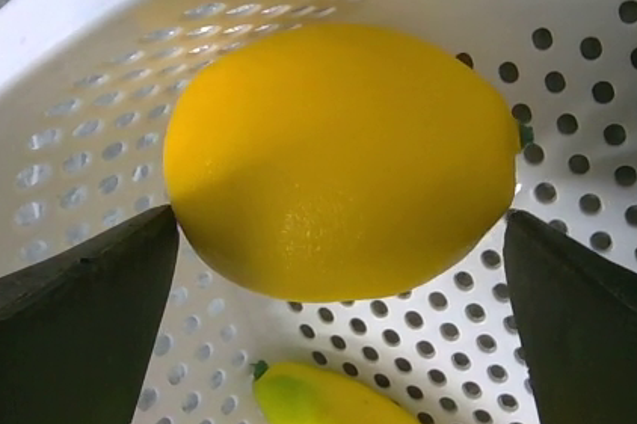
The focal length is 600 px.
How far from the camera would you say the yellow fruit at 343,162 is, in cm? ~13.2 centimetres
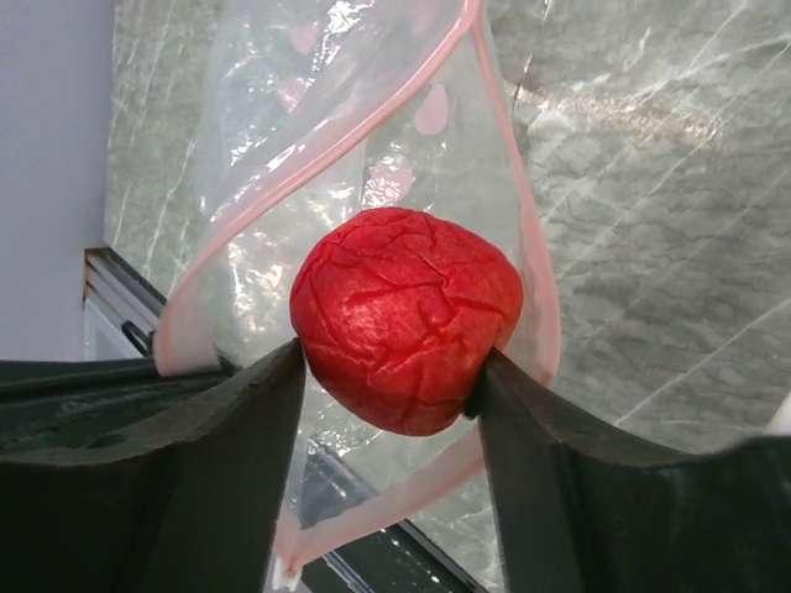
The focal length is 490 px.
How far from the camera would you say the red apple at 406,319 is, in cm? ~12.1 centimetres
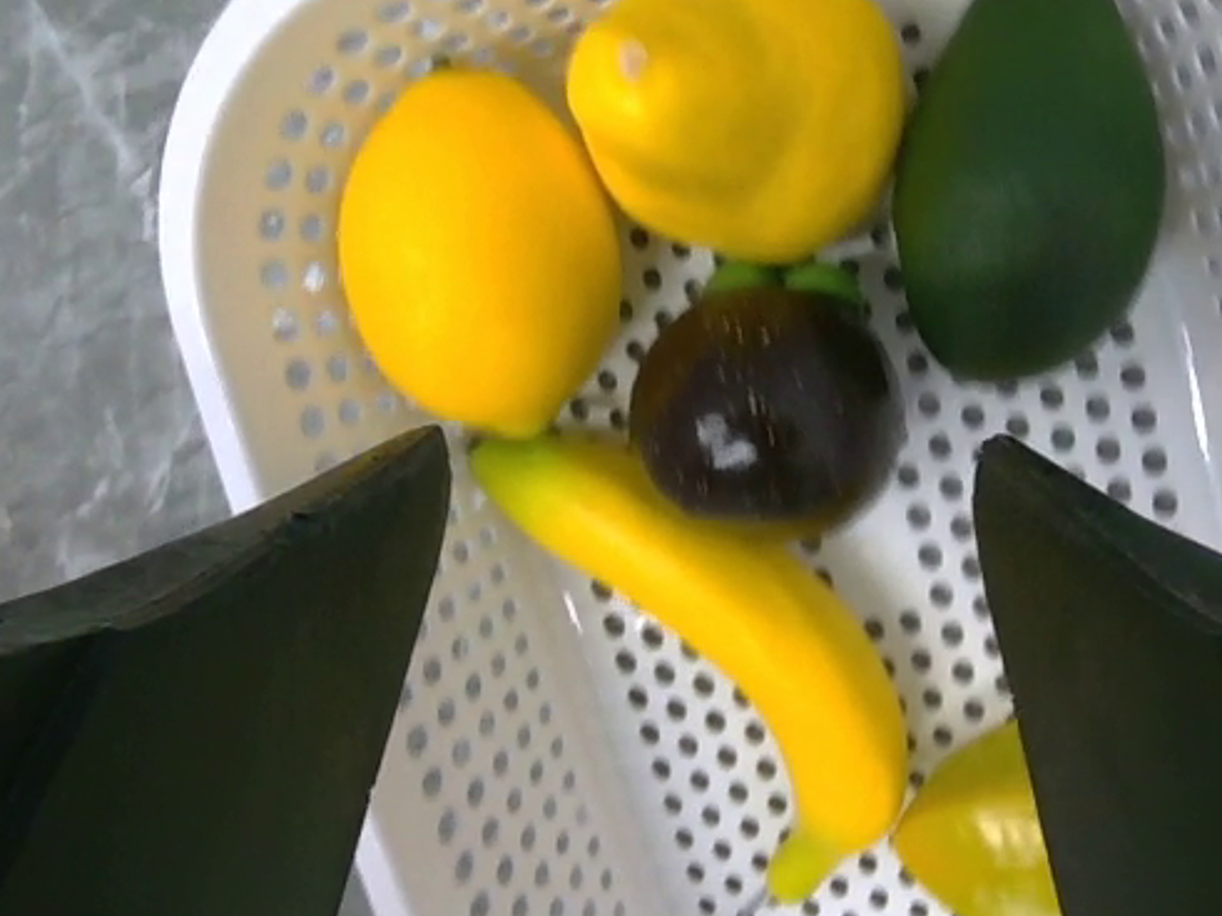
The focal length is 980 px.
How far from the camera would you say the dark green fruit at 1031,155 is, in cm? ~20.4 centimetres
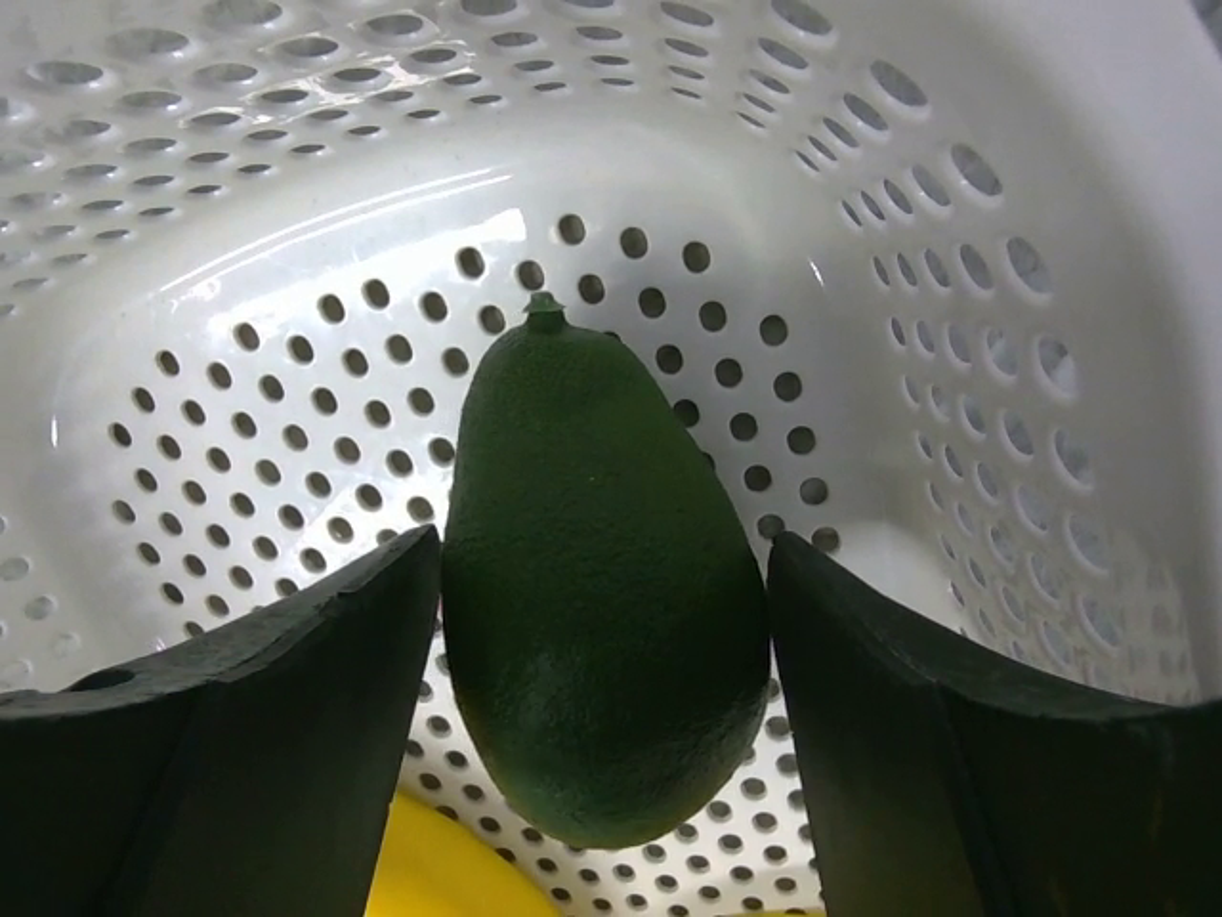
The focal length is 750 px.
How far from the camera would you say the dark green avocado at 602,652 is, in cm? ~10.9 centimetres
